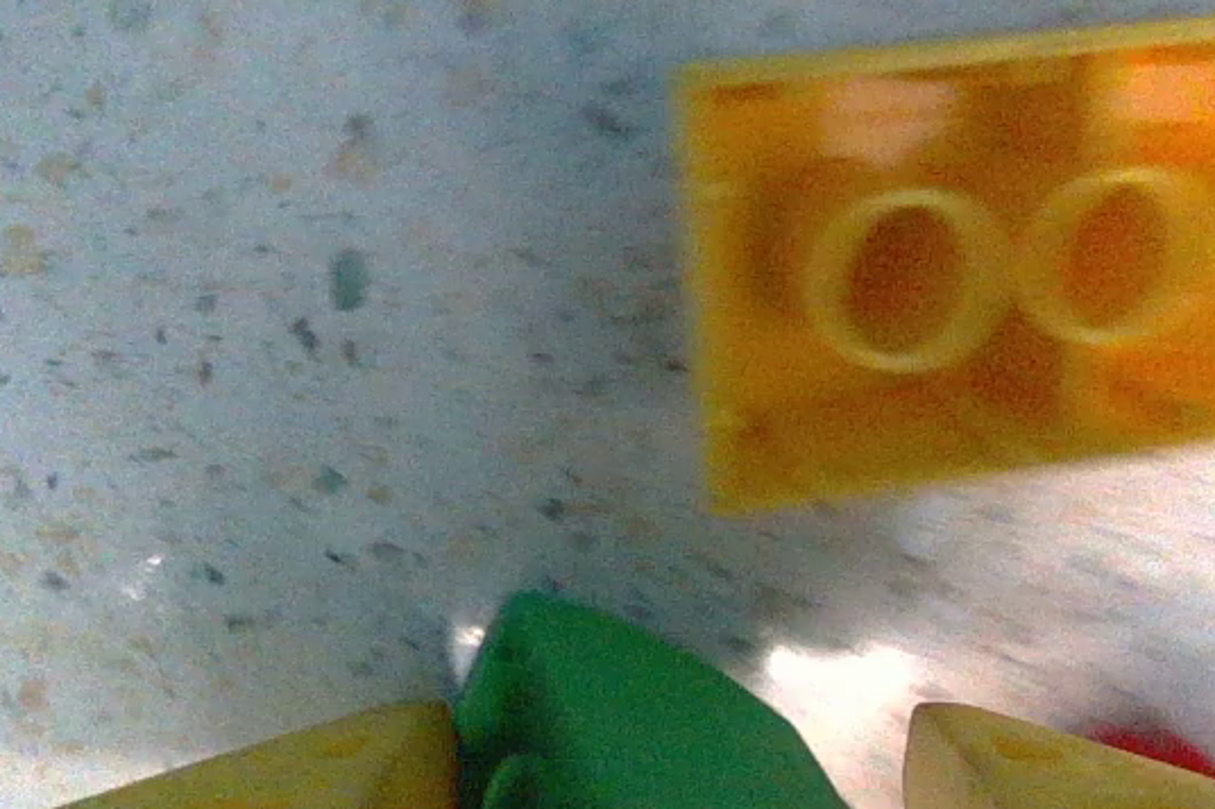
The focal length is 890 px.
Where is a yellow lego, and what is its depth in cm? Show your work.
Pixel: (1027, 268)
Endpoints: (1027, 37), (1065, 462)
Span in the image = √((1065 - 1027)² + (462 - 37)²) = 427 px
Real span ≈ 3.1 cm
Depth = focal length × real span / span in the image = 890 × 3.1 / 427 = 6.5 cm
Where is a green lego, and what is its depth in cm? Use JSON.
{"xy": [631, 792], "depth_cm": 7.8}
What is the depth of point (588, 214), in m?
0.079
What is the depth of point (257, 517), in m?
0.085
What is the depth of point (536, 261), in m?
0.080
